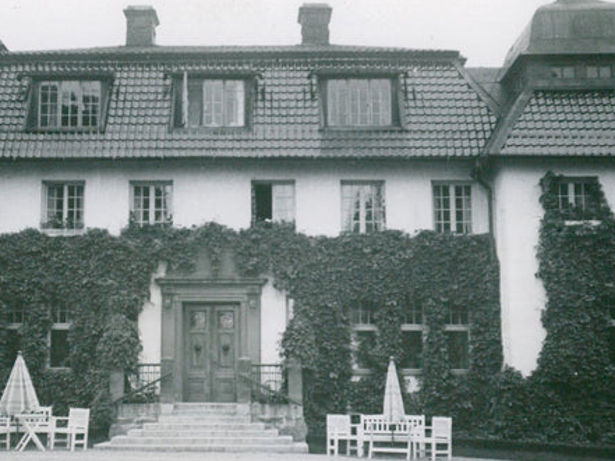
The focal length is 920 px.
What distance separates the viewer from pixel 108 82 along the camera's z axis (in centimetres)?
2238

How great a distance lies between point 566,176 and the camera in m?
21.2

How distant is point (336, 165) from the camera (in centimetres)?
2195

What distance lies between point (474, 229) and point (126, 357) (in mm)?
8600

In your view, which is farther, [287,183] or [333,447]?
[287,183]

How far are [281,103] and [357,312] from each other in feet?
17.8

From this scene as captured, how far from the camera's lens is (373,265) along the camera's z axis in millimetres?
21388

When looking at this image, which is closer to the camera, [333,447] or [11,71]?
[333,447]

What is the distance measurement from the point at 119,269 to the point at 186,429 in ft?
14.1

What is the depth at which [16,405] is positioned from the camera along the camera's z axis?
1780cm

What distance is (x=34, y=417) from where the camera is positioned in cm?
1810

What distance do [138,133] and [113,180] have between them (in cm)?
130

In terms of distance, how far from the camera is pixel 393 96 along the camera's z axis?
22852 millimetres

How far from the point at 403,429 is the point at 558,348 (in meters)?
3.72

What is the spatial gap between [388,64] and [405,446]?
367 inches

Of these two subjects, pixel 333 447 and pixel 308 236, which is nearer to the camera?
pixel 333 447

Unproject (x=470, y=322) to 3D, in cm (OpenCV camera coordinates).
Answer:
(366, 208, 2139)

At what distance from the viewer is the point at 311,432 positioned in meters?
20.5

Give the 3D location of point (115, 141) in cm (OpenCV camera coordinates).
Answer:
(-458, -213, 2155)

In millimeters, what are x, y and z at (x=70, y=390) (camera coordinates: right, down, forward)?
(-5360, 3641, 20501)

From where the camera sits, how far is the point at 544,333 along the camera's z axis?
20.5m
